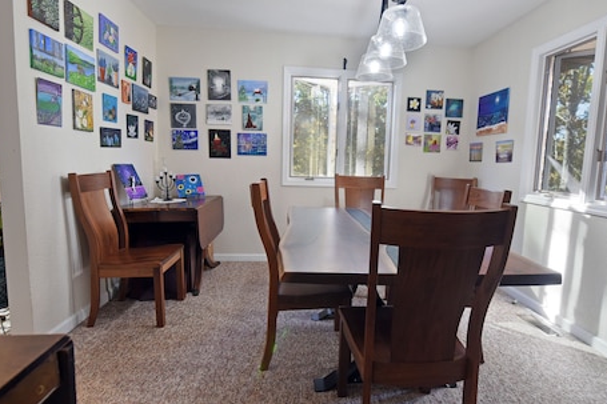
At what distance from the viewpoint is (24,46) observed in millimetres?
1777

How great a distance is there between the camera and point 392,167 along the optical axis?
3.48m

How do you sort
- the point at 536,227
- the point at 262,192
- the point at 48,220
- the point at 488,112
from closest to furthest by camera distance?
the point at 262,192 → the point at 48,220 → the point at 536,227 → the point at 488,112

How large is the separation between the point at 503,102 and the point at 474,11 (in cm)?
81

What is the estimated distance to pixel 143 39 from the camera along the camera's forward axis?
3068 mm

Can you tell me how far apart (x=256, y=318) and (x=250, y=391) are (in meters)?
0.73

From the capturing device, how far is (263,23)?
10.1 feet

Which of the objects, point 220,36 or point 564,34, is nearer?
point 564,34

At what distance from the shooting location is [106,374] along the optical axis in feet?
5.64

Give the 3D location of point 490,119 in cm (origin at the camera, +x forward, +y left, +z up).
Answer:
(303, -180, 79)

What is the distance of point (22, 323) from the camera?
1.90 metres

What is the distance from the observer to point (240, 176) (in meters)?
3.47

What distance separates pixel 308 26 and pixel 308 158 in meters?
1.26

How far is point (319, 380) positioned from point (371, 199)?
5.71 ft

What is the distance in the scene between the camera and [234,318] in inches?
90.6

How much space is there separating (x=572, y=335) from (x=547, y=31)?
218cm

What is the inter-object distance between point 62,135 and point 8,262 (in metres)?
0.74

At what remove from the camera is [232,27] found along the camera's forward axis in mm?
3233

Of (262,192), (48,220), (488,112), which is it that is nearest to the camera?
(262,192)

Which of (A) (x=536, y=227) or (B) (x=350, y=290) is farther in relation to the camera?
(A) (x=536, y=227)

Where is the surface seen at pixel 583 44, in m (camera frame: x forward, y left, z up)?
(2.13, -1.94, 1.09)

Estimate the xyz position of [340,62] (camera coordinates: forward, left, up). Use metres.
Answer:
(3.35, -0.40, 1.43)

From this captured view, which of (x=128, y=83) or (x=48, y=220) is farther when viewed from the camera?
(x=128, y=83)
